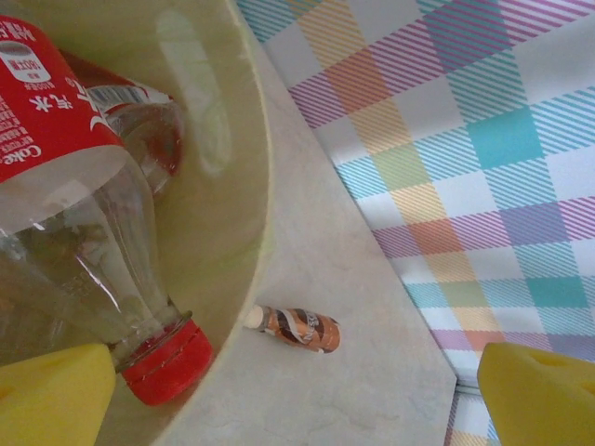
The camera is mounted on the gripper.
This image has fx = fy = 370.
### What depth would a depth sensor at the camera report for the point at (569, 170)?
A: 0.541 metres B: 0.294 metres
A

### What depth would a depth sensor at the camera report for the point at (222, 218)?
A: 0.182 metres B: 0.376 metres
A

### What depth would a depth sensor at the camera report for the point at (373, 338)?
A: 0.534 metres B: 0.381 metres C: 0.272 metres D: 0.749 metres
D

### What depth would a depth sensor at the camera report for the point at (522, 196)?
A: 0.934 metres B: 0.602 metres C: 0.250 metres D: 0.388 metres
B

